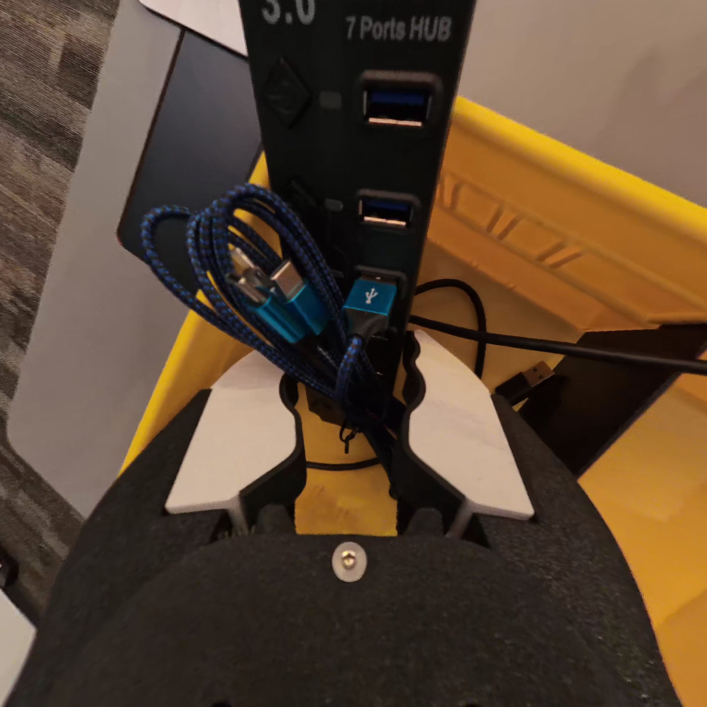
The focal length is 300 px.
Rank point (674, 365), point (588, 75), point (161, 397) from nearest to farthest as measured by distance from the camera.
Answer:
point (674, 365)
point (161, 397)
point (588, 75)

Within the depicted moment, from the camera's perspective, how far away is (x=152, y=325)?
25.0 centimetres

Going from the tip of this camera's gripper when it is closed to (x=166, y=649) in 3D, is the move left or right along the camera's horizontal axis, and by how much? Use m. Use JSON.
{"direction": "left", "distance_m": 0.024}

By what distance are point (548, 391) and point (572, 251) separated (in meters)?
0.082

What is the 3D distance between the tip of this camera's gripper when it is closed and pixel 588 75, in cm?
17.8

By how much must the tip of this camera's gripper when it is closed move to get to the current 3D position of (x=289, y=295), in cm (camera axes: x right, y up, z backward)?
(-1.6, 0.7, 6.6)

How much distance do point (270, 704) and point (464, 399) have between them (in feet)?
0.245

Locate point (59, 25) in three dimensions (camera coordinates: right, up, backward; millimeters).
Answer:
(-1123, 1252, -1131)

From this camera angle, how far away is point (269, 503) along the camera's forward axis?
6.8 cm

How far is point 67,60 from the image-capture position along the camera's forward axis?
114.2 centimetres

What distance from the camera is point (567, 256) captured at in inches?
4.20

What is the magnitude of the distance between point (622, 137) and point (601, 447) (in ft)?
0.518

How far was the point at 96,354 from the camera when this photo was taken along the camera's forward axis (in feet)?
0.898

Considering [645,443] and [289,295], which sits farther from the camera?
[645,443]

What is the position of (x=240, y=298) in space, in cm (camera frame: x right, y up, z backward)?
(-2.9, 1.4, -7.7)

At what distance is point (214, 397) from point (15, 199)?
2048 millimetres

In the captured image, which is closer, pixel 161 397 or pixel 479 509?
pixel 479 509

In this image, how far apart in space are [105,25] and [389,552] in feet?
5.990

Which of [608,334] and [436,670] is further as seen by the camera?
[608,334]

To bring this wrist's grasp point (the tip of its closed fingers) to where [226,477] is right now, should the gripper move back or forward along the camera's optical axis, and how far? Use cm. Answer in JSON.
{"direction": "back", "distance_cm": 7.8}

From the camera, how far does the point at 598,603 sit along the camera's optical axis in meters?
0.048

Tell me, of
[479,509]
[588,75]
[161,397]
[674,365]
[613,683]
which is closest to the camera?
[613,683]

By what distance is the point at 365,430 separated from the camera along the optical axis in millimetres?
123

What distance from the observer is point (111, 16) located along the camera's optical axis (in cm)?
105.9

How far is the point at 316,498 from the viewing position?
0.214m

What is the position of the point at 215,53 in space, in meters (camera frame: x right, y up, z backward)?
(-0.095, 0.206, -0.204)

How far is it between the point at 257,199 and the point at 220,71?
8.45 inches
